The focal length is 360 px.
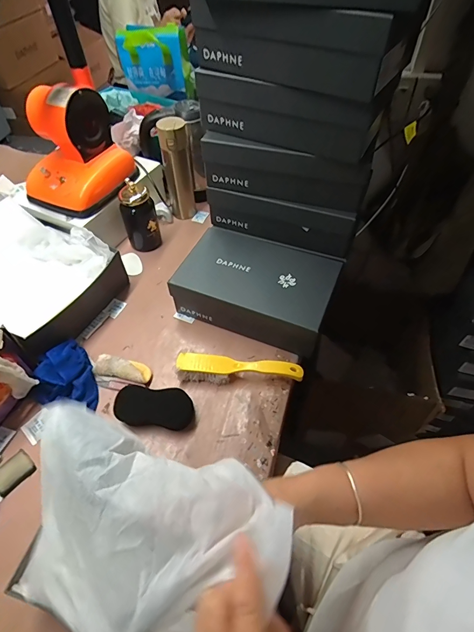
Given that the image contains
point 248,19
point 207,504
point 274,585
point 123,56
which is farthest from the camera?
point 123,56

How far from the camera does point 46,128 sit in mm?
746

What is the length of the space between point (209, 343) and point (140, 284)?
22.9cm

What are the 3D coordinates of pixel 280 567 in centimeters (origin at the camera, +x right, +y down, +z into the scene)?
(3.1, 17.8, 25.7)

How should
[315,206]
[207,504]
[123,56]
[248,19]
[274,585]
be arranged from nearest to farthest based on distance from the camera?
[274,585] < [207,504] < [248,19] < [315,206] < [123,56]

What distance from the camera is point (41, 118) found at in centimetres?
73.2

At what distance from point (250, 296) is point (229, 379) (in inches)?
6.31

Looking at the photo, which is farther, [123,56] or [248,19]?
[123,56]

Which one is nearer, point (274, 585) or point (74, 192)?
point (274, 585)

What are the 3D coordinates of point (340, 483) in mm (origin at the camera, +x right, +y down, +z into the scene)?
(101, 165, 355)

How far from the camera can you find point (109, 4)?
1.436m

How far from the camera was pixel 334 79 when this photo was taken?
0.497 metres

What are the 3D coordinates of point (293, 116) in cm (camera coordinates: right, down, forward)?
(9.0, -31.5, 57.0)

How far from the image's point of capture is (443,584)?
0.250 metres

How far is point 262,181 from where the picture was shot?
26.59 inches

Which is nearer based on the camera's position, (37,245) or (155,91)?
(37,245)

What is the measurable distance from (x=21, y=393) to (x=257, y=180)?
1.848ft

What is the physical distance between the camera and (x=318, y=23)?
46.4cm

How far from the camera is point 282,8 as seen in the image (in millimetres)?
476

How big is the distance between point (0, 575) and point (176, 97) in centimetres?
121.1

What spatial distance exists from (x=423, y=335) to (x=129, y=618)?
3.435 feet

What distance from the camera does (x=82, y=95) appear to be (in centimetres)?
72.6

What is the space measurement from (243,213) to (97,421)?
1.639ft
